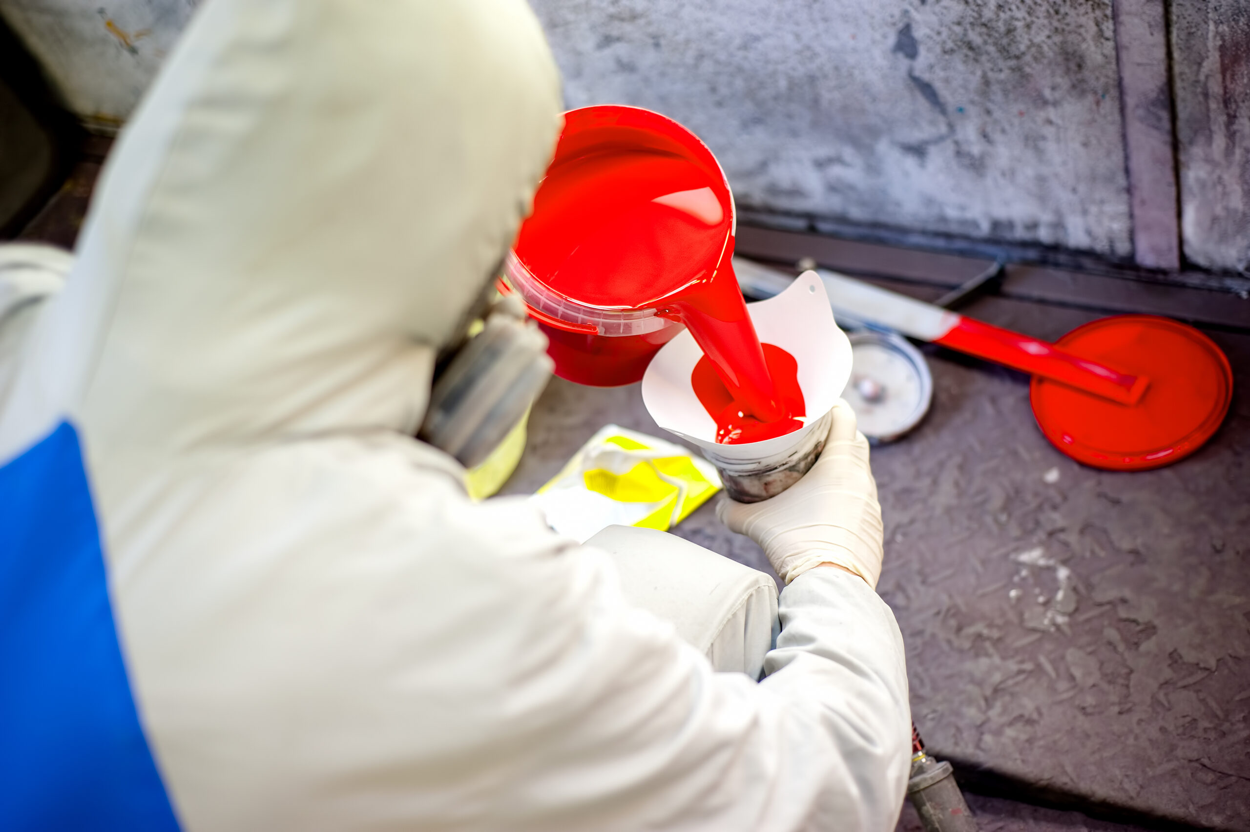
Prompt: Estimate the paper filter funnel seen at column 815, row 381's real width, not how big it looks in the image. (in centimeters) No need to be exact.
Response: 13

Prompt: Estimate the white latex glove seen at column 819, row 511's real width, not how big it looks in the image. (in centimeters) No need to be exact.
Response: 9

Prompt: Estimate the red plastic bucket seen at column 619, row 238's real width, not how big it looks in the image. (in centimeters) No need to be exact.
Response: 19

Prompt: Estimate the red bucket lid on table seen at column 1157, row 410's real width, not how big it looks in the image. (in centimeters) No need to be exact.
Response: 18

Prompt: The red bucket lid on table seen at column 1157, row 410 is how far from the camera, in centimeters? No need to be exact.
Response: 111

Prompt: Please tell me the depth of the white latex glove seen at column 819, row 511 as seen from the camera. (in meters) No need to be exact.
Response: 0.93

